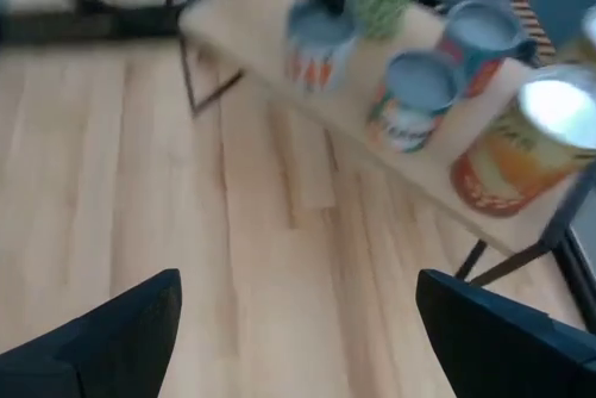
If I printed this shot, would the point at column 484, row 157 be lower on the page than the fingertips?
no
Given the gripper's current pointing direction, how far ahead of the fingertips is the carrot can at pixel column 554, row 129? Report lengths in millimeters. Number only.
146
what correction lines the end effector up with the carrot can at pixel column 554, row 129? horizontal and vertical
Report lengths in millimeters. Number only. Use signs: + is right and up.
166, 23
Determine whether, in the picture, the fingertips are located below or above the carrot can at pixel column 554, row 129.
below
